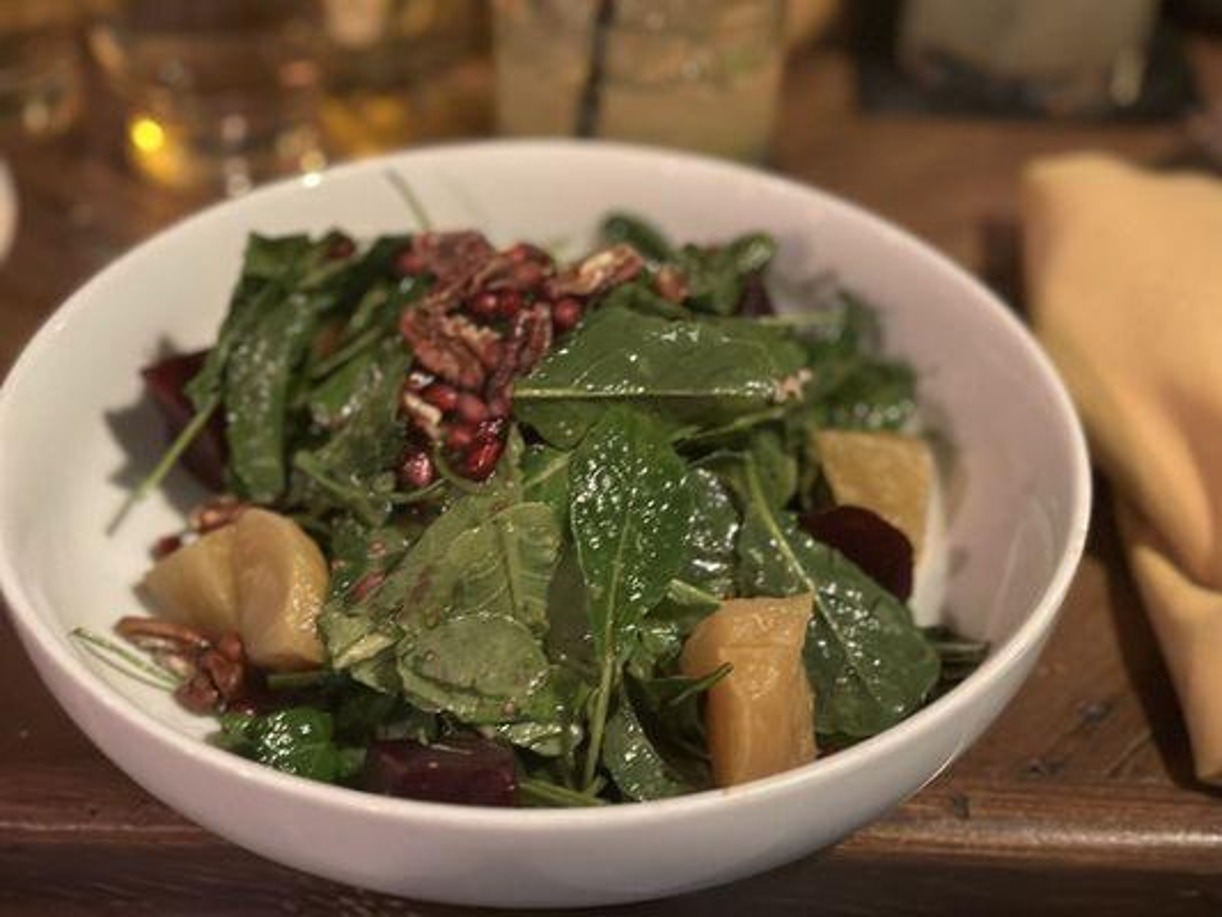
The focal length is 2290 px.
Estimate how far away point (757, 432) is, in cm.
47.8
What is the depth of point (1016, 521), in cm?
48.2
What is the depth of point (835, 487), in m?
0.483
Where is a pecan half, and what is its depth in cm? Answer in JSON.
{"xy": [193, 661], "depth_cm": 45.7}
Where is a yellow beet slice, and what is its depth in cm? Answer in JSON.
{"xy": [755, 686], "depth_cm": 41.4}
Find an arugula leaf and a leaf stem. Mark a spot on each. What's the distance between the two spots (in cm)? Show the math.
Arugula leaf: at (624, 537), depth ≈ 43.0 cm
Leaf stem: at (599, 718), depth ≈ 42.0 cm
Gap in the image plane ≈ 3.3 cm
Depth gap = 43.0 - 42.0 = 1.0 cm
Straight-line distance = √(gap in the image plane² + depth gap²) = √(3.3² + 1.0²) = 3.4 cm
